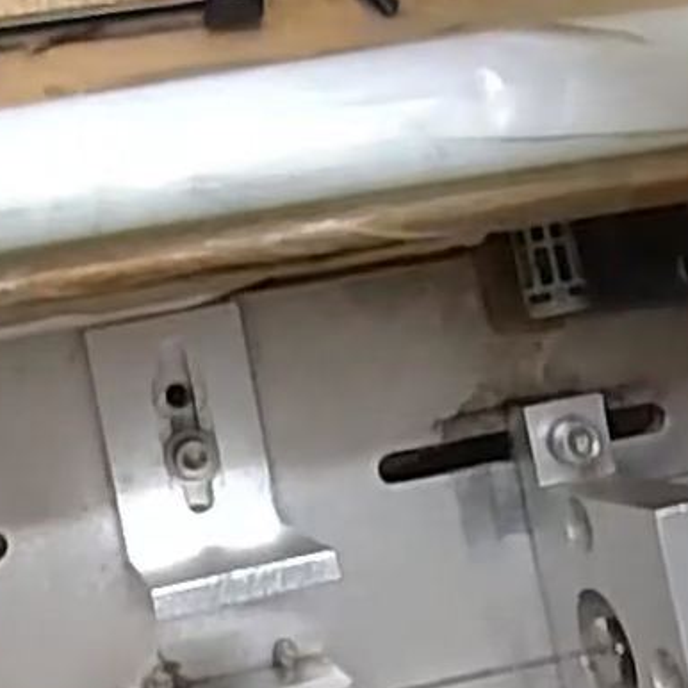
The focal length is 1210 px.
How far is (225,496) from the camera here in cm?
29.0

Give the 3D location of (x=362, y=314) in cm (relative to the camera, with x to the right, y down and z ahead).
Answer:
(0.5, -0.8, 30.6)

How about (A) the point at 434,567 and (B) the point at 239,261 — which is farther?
(A) the point at 434,567

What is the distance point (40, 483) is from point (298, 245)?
0.103m

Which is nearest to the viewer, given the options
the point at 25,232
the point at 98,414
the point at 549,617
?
the point at 25,232

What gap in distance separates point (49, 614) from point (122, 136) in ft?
0.428

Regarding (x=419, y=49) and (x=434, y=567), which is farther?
(x=434, y=567)

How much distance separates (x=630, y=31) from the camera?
0.747 feet

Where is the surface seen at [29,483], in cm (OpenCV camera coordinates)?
(-7.4, 3.3, 28.5)

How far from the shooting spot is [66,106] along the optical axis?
8.15 inches

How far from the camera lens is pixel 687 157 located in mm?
234

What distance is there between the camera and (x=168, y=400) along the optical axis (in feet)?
0.966

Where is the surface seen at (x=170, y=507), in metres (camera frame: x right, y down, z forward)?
(-0.041, 0.038, 0.286)

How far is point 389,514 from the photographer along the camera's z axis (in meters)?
0.307

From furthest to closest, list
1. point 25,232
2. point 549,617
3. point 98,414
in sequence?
1. point 549,617
2. point 98,414
3. point 25,232

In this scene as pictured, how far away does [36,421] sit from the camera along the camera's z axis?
285 millimetres

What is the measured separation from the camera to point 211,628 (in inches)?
11.60

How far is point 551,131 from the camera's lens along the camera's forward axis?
0.222 meters

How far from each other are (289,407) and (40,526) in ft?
0.218

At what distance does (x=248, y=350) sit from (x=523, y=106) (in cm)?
10.4

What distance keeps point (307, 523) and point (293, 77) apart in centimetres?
12.5

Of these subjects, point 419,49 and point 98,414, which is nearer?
point 419,49

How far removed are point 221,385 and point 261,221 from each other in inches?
3.20
